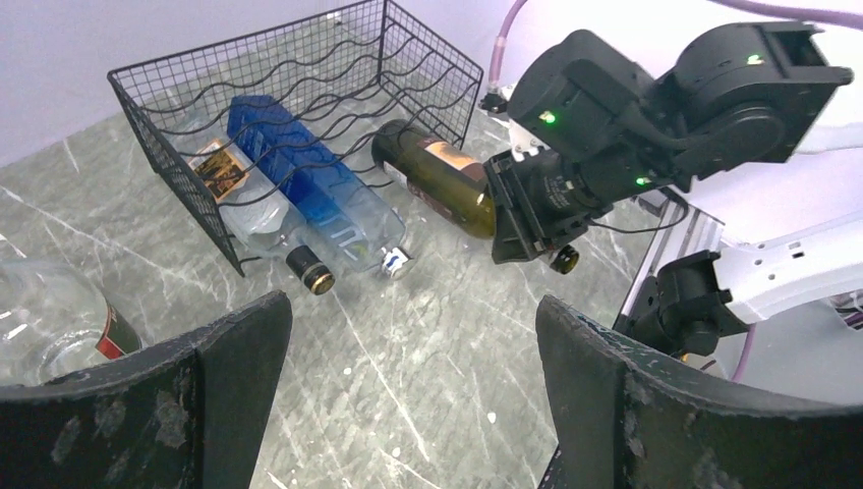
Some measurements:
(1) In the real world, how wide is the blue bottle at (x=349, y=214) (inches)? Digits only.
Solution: 2.9
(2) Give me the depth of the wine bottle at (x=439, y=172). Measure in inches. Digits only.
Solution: 19.3
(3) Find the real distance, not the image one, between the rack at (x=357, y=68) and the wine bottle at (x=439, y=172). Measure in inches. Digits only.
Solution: 14.4
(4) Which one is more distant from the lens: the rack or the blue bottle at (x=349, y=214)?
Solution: rack
